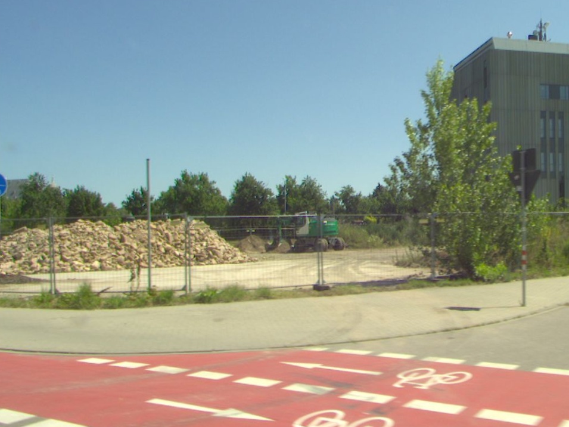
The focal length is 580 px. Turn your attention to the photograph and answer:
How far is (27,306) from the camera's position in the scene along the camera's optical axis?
14222 mm

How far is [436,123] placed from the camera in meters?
17.9

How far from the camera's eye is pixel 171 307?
13.9m

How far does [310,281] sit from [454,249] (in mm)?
4848

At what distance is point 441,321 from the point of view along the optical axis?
10356 mm

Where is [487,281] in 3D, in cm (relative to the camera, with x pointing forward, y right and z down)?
(1667, 603, 195)

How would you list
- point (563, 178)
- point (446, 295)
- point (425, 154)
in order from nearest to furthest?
point (446, 295), point (425, 154), point (563, 178)

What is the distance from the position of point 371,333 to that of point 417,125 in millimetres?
9829

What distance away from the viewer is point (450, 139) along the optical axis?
54.8 feet

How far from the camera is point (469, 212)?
1812 cm

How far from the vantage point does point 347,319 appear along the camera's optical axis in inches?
433

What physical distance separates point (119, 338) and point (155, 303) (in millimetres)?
4021

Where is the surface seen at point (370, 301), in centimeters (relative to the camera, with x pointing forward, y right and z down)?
(1362, 203, 199)

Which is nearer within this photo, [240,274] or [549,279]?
[549,279]

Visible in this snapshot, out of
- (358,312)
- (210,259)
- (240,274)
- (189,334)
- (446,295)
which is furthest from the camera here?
(210,259)

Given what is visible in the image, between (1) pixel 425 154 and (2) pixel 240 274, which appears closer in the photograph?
(1) pixel 425 154

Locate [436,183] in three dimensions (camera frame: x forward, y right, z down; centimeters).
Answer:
(1823, 485, -91)

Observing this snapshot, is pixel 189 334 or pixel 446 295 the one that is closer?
pixel 189 334

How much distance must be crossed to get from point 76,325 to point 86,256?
1802 centimetres

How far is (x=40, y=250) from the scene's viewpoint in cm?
2875

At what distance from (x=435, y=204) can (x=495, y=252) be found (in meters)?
2.64

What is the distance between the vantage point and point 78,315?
42.4ft

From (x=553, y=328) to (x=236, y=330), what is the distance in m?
5.38
